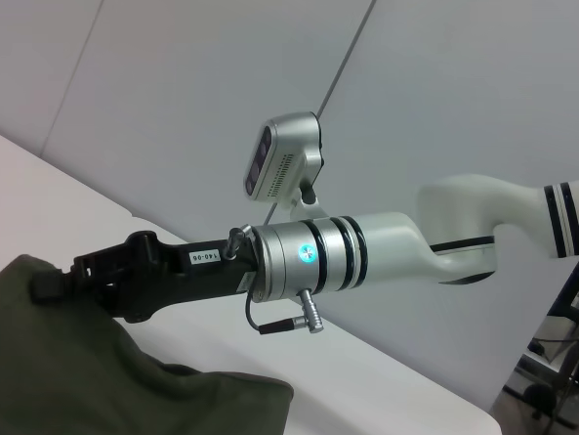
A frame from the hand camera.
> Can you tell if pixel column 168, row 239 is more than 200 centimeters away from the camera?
Nope
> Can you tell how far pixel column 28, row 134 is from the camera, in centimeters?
92.7
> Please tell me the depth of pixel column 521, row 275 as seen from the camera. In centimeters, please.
79.1
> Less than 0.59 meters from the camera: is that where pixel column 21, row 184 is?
Nope
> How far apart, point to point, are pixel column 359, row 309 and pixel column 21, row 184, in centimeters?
48.4
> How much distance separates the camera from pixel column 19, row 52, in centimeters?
91.6
